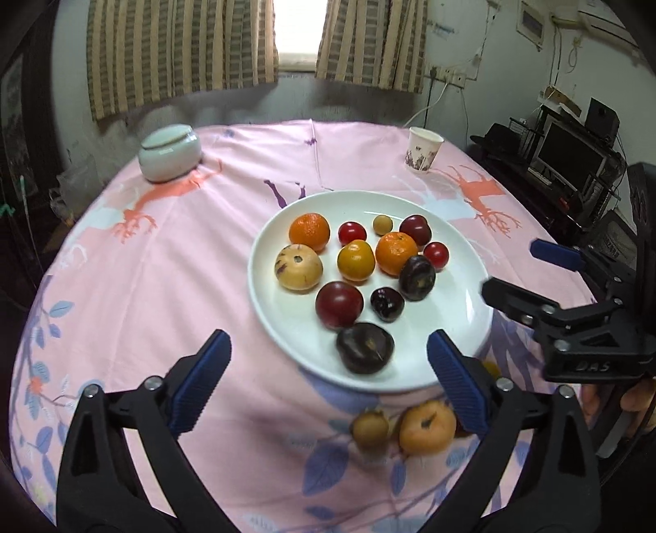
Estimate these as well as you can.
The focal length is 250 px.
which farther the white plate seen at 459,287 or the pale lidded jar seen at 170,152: The pale lidded jar
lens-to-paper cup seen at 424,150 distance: 425 mm
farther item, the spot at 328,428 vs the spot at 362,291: The spot at 362,291
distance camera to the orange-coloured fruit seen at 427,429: 139 mm
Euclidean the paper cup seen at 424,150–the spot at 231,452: 524 mm
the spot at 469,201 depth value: 399 mm
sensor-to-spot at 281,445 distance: 148 mm
